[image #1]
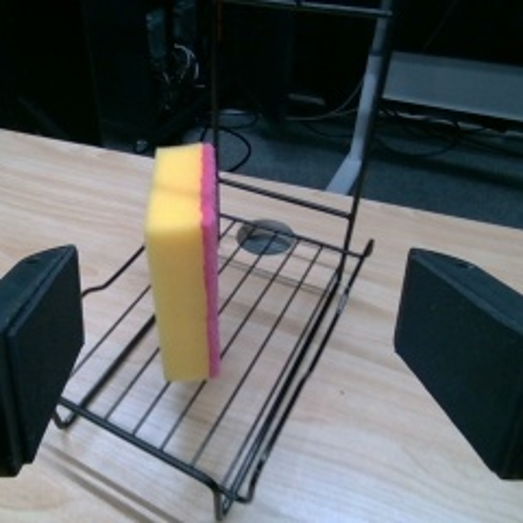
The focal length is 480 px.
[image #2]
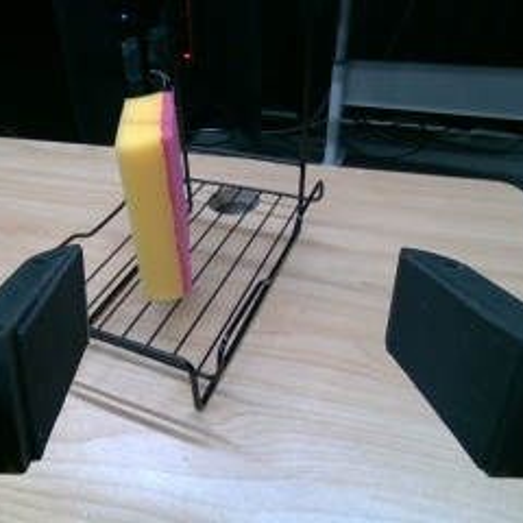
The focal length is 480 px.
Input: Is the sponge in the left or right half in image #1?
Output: Left.
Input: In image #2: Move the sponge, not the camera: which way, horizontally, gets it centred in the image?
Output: Right.
